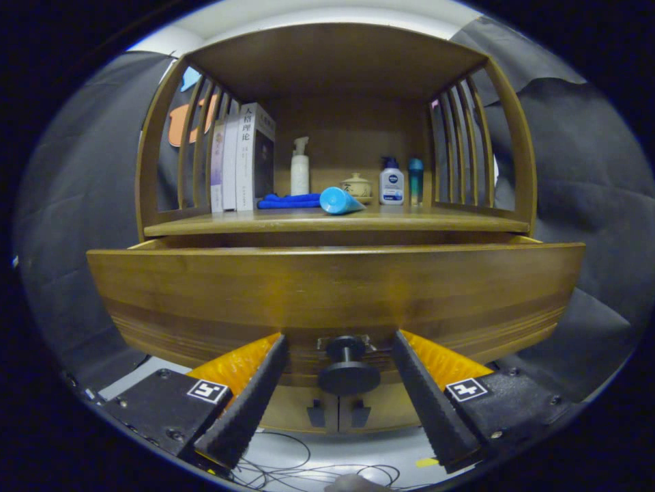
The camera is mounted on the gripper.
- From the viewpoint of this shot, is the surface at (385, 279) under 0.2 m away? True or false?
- true
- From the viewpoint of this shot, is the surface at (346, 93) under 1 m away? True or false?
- true
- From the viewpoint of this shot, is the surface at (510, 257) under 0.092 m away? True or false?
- false
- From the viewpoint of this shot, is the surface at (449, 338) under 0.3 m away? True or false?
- true
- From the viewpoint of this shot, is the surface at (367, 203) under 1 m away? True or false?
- true
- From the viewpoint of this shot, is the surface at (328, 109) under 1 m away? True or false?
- true
